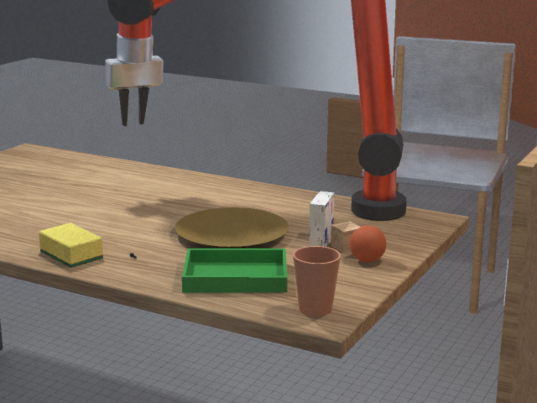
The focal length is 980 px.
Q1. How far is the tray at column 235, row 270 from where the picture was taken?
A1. 1.72 m

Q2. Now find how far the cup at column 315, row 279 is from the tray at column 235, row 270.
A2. 0.24 m

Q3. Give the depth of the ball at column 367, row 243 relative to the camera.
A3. 1.73 m

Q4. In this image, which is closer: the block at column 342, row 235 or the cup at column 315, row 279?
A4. the cup

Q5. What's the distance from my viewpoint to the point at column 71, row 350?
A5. 3.03 m

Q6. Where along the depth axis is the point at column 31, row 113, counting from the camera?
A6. 5.98 m

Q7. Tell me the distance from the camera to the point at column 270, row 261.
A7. 1.76 m

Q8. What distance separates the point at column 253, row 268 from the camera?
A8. 1.74 m

